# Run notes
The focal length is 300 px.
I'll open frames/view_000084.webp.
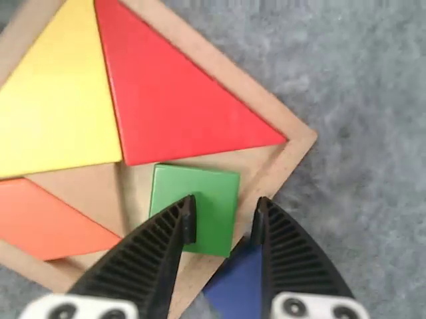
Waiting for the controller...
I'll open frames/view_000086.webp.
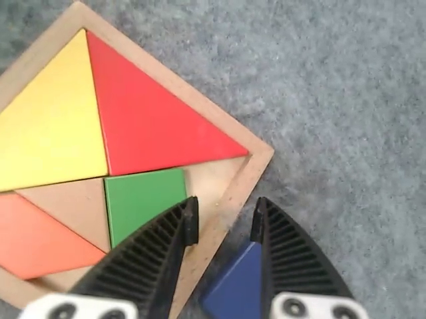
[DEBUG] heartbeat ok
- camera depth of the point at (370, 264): 0.180 m.
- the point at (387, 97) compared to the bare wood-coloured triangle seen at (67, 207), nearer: The bare wood-coloured triangle seen at (67, 207).
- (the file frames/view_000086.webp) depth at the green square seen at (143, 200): 0.139 m.
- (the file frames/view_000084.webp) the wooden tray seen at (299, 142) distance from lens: 0.137 m.
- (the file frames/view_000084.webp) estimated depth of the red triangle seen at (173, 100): 0.124 m.
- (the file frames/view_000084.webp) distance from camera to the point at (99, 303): 0.073 m.
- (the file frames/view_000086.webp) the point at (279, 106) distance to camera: 0.177 m.
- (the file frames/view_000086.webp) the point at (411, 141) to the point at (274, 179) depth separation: 0.033 m.
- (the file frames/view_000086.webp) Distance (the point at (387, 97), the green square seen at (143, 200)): 0.171 m.
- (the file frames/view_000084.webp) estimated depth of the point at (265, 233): 0.105 m.
